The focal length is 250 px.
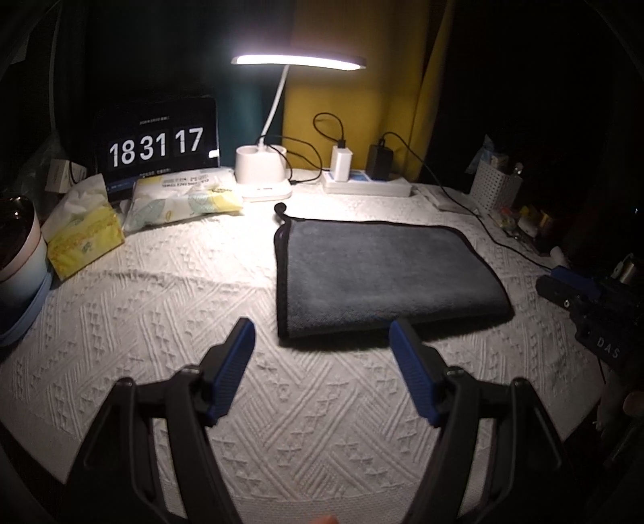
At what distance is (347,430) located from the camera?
159mm

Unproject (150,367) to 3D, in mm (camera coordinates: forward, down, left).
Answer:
(165, 93, 149)

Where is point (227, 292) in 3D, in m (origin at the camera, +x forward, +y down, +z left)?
(0.245, 0.033, 0.097)

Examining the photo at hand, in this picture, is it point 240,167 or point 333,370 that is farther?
point 240,167

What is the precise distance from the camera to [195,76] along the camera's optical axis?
1.069ft

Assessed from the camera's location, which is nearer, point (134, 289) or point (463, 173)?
point (134, 289)

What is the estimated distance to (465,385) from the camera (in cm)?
6.4

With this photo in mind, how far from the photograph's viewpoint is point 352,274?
278 mm

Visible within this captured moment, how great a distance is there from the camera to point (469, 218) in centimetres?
46.7

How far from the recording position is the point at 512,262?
359 millimetres

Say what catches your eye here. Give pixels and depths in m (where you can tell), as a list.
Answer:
- lit desk lamp [262, 177]: 0.417 m
- power strip [366, 186]: 0.461 m
- white textured tablecloth [160, 306]: 0.215 m
- grey towel [382, 273]: 0.285 m
- clock screen [156, 141]: 0.336 m
- tissue pack [84, 238]

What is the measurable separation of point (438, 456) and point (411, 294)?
0.22 meters

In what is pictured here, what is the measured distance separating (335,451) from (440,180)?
2.073 ft

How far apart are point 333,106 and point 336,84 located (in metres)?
0.05

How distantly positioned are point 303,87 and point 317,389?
47.8cm

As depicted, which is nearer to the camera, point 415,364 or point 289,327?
point 415,364

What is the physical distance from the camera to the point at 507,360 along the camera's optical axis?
0.21 metres

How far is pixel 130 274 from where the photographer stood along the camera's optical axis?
0.763 feet
